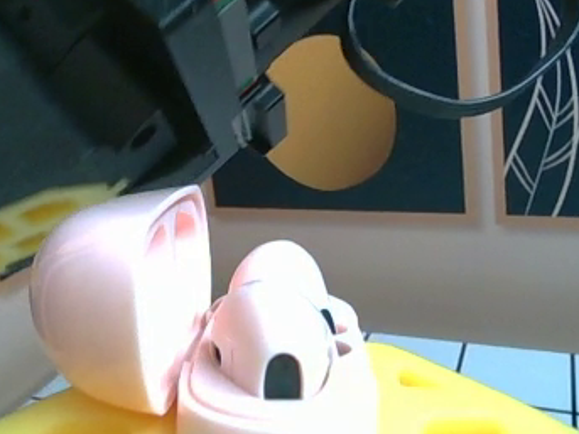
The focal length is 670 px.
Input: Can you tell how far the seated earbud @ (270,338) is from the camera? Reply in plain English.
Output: 0.070m from the camera.
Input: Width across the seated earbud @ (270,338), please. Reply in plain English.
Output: Probably around 0.014m.
